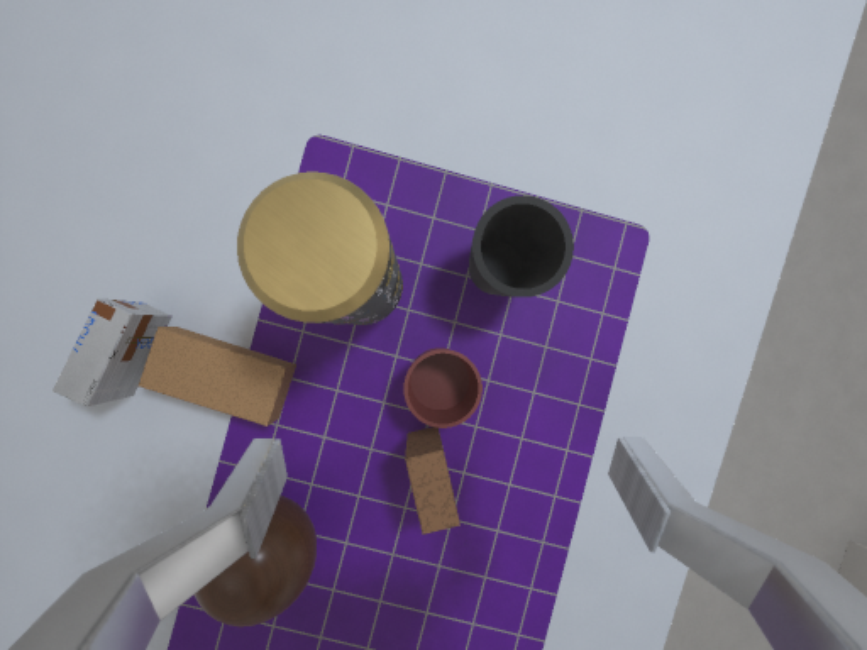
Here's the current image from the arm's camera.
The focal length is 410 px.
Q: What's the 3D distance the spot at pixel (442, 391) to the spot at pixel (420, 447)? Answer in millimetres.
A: 47
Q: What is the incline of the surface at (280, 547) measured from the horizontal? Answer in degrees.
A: 51
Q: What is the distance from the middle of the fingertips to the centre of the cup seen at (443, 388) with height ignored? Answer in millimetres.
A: 8
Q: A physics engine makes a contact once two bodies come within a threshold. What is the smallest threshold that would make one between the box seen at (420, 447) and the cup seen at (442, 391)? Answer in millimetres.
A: 8
